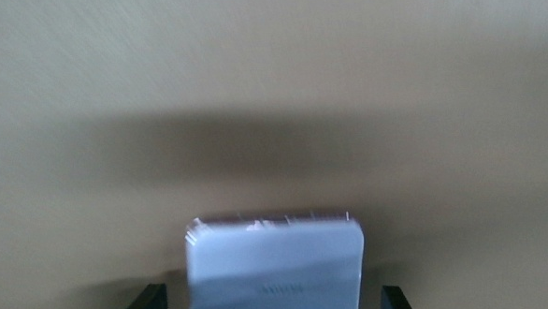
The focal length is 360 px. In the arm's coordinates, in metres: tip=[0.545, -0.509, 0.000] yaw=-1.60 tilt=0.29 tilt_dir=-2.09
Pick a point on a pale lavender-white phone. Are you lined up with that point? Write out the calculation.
Pale lavender-white phone: at (273, 293)
Where the gripper would land: (274, 293)
Gap right in the picture ≈ -0.002 m
Gap up in the picture ≈ 0.007 m
Picture right, in the arm's axes = (cos(yaw), sin(yaw)) = (cos(-1.60), sin(-1.60)) = (-0.029, -1.000)
Picture up, in the arm's axes = (-sin(yaw), cos(yaw)) = (1.000, -0.029)
Move = gap right * picture right + gap up * picture up = -0.002 * (-0.029, -1.000) + 0.007 * (1.000, -0.029) = (0.007, 0.002) m
Goal = tip + move = (0.545, -0.509) + (0.007, 0.002) = (0.552, -0.507) m
Distance to move = sqrt(0.007^2 + 0.002^2) = 0.007 m
Lined up (within 0.02 m)? 0.007 < 0.02, so yes
